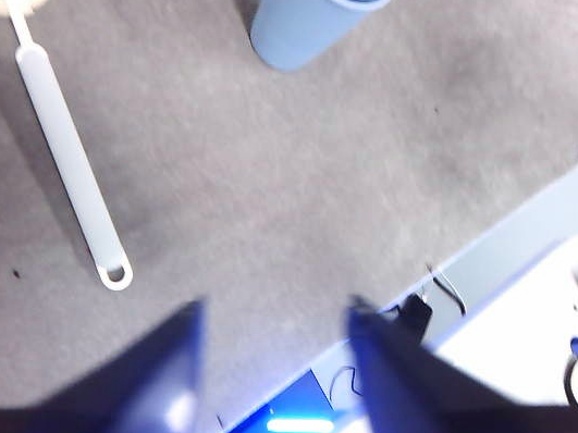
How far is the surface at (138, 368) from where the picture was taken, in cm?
9 cm
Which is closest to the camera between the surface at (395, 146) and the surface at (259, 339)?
the surface at (259, 339)
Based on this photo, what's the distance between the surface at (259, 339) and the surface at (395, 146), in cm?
22 cm
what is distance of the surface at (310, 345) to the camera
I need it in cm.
36 cm
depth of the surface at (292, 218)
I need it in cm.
38 cm
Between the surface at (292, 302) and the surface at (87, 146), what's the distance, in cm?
18 cm
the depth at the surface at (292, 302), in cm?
37 cm
